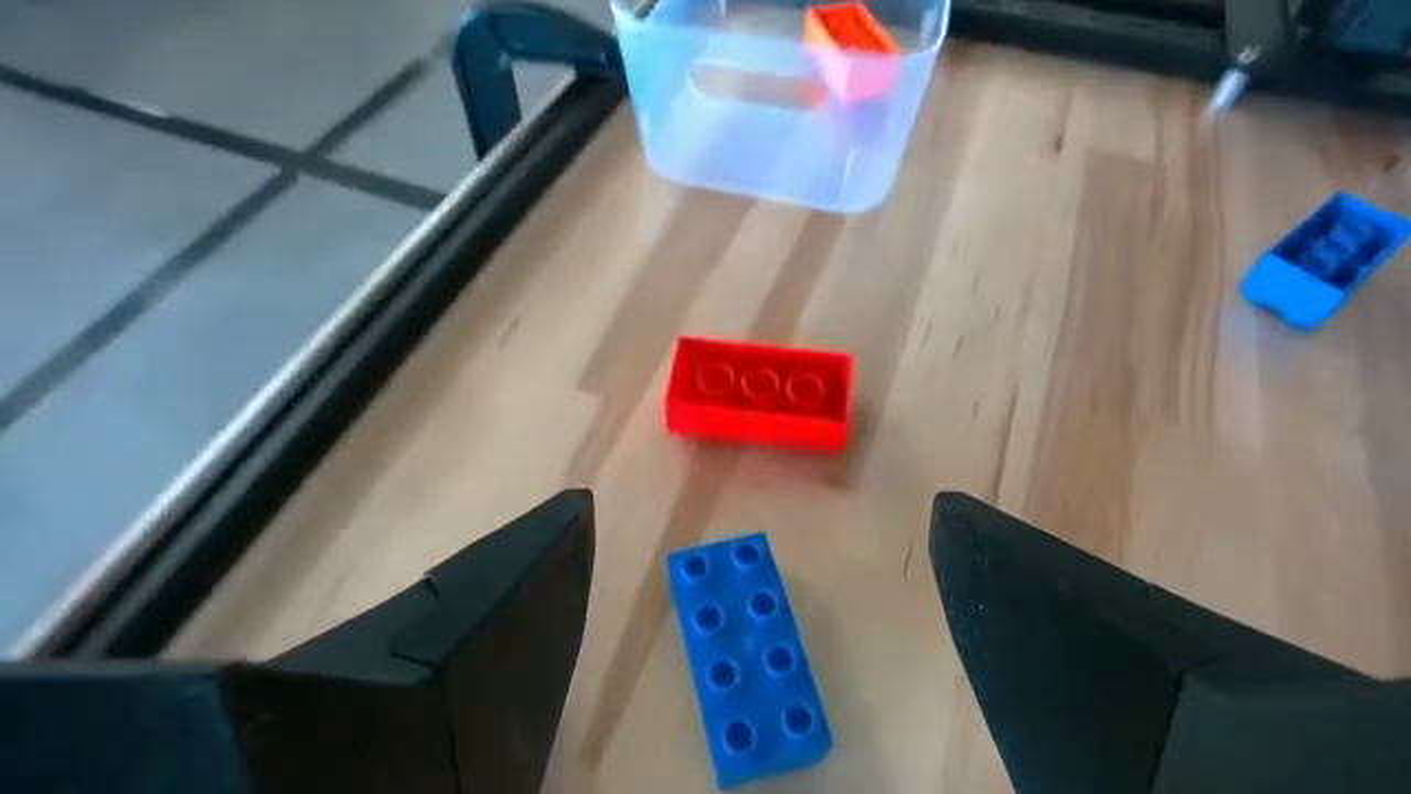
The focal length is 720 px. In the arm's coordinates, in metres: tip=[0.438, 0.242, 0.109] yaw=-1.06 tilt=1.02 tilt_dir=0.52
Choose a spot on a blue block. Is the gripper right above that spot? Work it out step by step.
Blue block: at (757, 691)
Spot straight below the gripper: (762, 711)
Error right in the image ~ -0.001 m
Error up in the image ~ 0.005 m
Image right, in the arm's axes = (cos(yaw), sin(yaw)) = (cos(-1.06), sin(-1.06)) = (0.489, -0.872)
Image up, in the arm's axes = (-sin(yaw), cos(yaw)) = (0.872, 0.489)
Move = error right * image right + error up * image up = -0.001 * (0.489, -0.872) + 0.005 * (0.872, 0.489) = (0.004, 0.003) m
New position = tip + move = (0.438, 0.242) + (0.004, 0.003) = (0.442, 0.245) m
Distance to move = sqrt(0.004**2 + 0.003**2) = 0.005 m
Lined up (within 0.02 m)? 0.005 < 0.02, so yes
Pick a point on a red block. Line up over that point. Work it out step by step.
Red block: at (752, 393)
Spot straight below the gripper: (762, 711)
Error right in the image ~ 0.002 m
Error up in the image ~ 0.103 m
Image right, in the arm's axes = (cos(yaw), sin(yaw)) = (cos(-1.06), sin(-1.06)) = (0.489, -0.872)
Image up, in the arm's axes = (-sin(yaw), cos(yaw)) = (0.872, 0.489)
Move = error right * image right + error up * image up = 0.002 * (0.489, -0.872) + 0.103 * (0.872, 0.489) = (0.091, 0.049) m
New position = tip + move = (0.438, 0.242) + (0.091, 0.049) = (0.529, 0.291) m
Distance to move = sqrt(0.091**2 + 0.049**2) = 0.103 m
Lined up already (within 0.02 m)? 0.103 >= 0.02, so no
